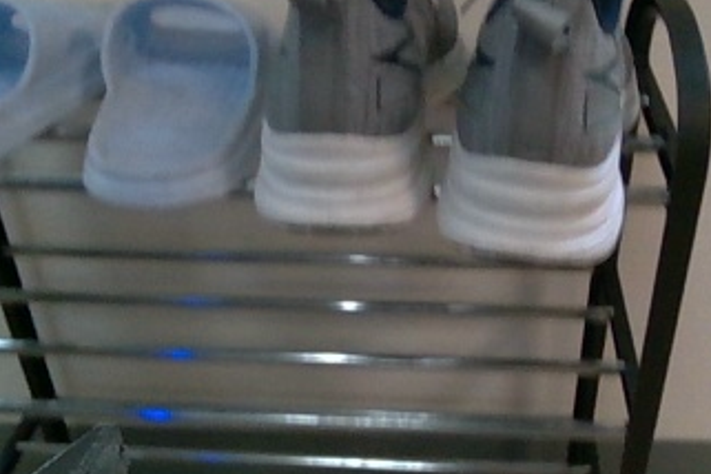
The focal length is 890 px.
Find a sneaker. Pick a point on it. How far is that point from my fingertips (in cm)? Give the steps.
Where the fingertips would meet: pixel (490, 459), depth ≈ 10.0 cm
Sneaker: pixel (368, 27), depth ≈ 37.4 cm
Ahead = object depth - fingertip depth = 37.4 - 10.0 = 27.4 cm
Right of the fingertips ≈ -3.0 cm
Down from the fingertips ≈ -12.2 cm
Total distance = √(ahead² + right² + down²) = √(27.4² + (-3.0)² + (-12.2)²) = 30.1 cm
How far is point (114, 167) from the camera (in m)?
0.44
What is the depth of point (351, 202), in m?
0.40
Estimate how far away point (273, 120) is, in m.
0.41
